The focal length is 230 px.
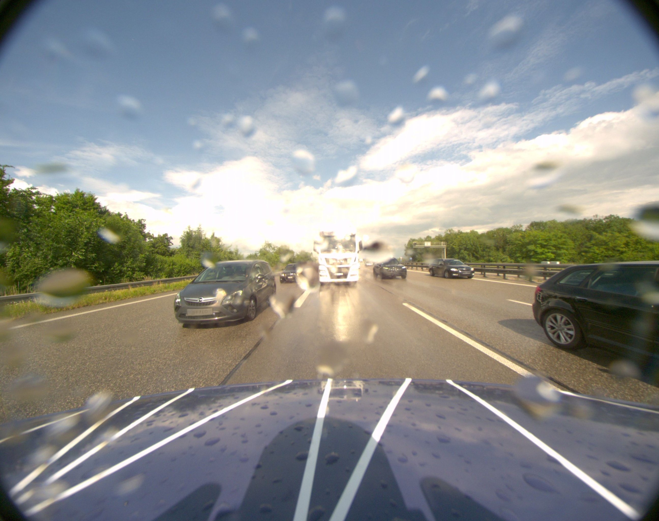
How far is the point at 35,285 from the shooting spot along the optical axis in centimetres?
1089

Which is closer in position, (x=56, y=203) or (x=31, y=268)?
(x=31, y=268)

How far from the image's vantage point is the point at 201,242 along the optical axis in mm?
24872

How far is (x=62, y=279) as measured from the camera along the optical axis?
12.2m

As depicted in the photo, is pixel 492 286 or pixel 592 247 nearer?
pixel 492 286

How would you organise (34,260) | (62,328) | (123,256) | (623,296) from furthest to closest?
1. (123,256)
2. (34,260)
3. (62,328)
4. (623,296)

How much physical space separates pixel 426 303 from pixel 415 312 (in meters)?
1.66

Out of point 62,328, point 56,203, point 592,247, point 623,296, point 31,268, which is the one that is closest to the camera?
point 623,296

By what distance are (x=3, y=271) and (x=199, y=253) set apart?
1438cm

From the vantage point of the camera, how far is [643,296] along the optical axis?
117 inches

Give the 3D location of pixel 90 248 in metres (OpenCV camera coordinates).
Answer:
(-14.08, -0.83, 13.59)

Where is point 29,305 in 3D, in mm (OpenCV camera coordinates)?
(-10459, 1480, 8044)

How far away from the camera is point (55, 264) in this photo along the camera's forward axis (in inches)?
477

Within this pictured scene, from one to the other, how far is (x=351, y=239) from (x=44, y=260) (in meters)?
16.2

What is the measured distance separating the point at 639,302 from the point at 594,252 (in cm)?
6494

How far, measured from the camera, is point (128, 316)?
7.86 metres

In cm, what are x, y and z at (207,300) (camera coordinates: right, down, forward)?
(-287, 87, 539)

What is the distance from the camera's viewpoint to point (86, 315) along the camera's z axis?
844 centimetres

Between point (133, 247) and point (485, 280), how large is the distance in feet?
80.5

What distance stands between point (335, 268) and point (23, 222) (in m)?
19.6

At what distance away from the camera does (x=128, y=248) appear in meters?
16.3

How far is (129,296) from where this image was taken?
11805mm

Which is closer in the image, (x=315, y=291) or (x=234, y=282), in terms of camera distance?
(x=234, y=282)
